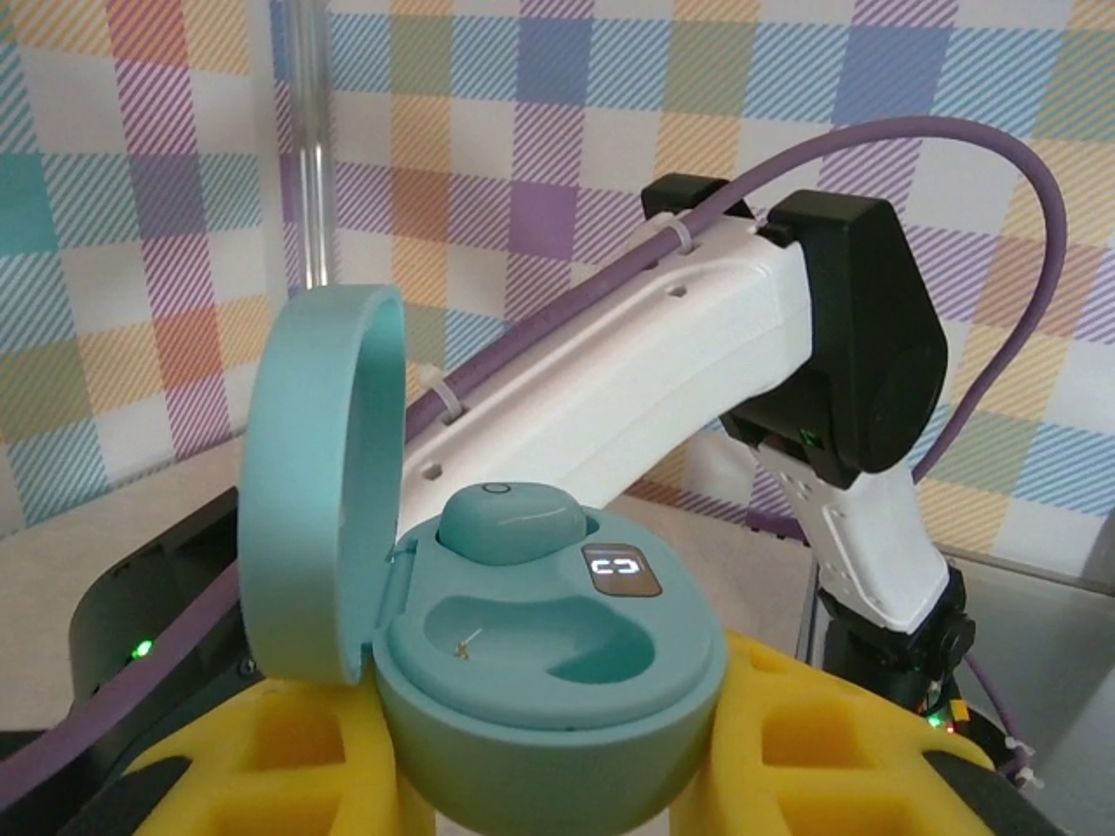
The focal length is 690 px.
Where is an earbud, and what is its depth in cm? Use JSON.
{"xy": [497, 523], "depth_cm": 8.7}
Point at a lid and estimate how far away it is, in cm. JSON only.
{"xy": [323, 444], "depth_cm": 5.2}
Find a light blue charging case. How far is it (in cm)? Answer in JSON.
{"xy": [544, 640], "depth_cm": 7.7}
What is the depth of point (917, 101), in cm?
64.8
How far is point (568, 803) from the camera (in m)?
0.061
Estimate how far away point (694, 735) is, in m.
0.064
